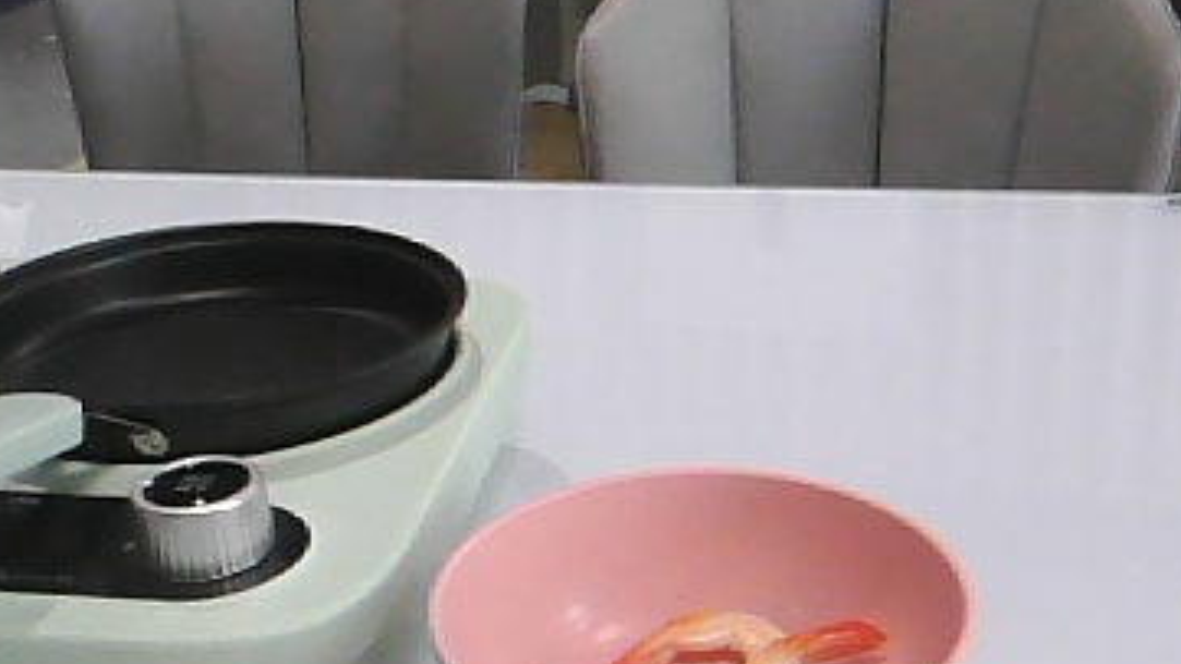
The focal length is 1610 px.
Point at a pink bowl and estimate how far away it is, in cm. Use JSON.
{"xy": [590, 564], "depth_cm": 44.1}
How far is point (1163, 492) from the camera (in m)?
0.576
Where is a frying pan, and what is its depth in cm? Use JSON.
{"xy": [197, 335], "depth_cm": 55.7}
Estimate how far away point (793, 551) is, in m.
0.447
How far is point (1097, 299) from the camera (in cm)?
74.9
